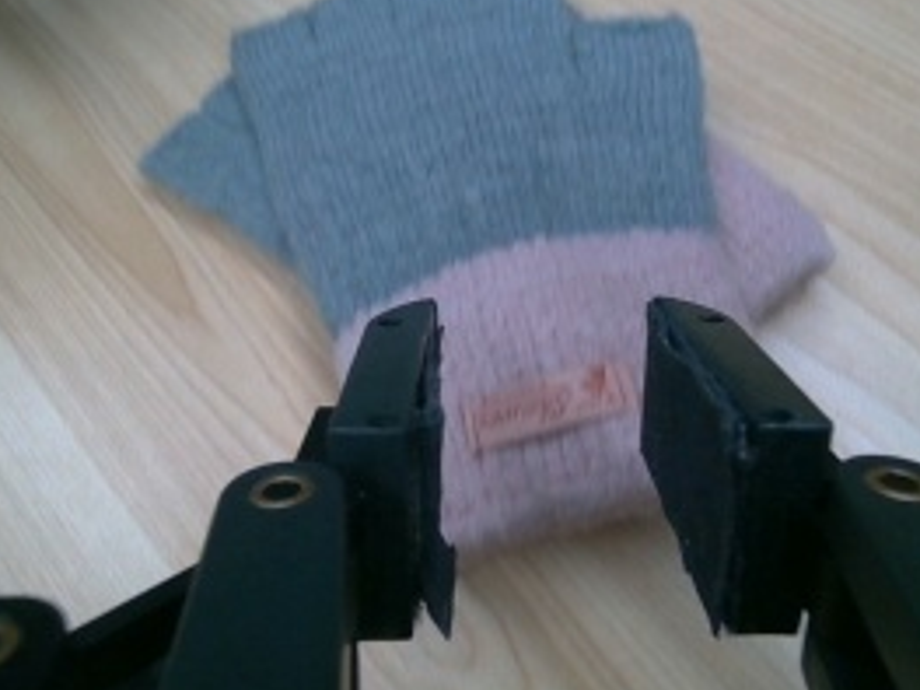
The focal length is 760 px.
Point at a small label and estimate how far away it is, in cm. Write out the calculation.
Position in the image: (575, 397)
Endpoints: (467, 429), (628, 382)
Apparent size = sqrt((628 - 467)^2 + (429 - 382)^2) = 168 px
Actual size ≈ 3.1 cm
Depth = focal length * actual size / apparent size = 760 * 3.1 / 168 = 14.0 cm
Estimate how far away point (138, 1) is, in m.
0.235
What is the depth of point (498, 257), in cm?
15.2
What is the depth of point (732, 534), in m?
0.072
